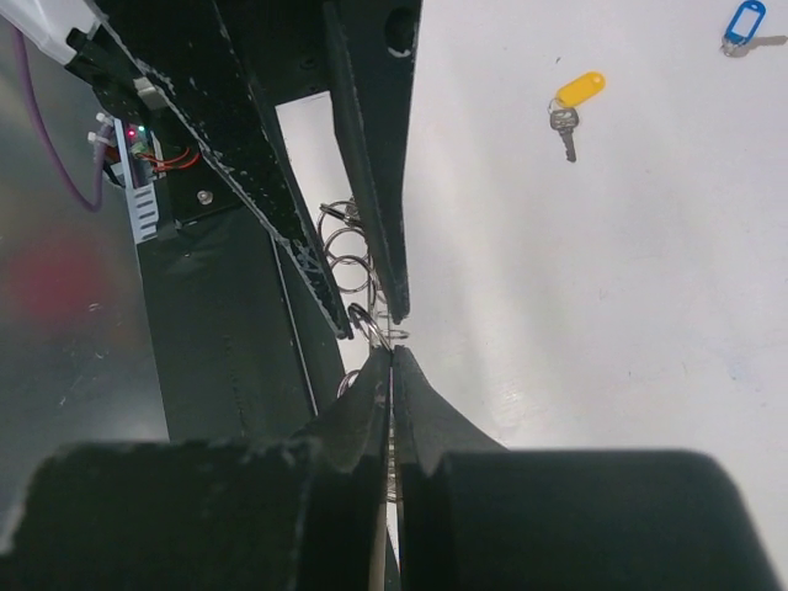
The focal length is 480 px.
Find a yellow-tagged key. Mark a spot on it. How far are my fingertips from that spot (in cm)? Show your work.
Where the fingertips would meet: at (391, 358), depth ≈ 14.9 cm
Yellow-tagged key: at (581, 89), depth ≈ 43.7 cm
Ahead = object depth − fingertip depth = 43.7 − 14.9 = 28.8 cm
Right of the fingertips ≈ 17.2 cm
Down from the fingertips ≈ -21.3 cm
Total distance = √(ahead² + right² + down²) = √(28.8² + 17.2² + (-21.3)²) = 39.7 cm
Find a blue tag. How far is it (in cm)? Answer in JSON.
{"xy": [743, 27], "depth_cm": 42.7}
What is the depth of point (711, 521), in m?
0.030
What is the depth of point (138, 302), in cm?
44.8
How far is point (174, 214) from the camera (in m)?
0.454
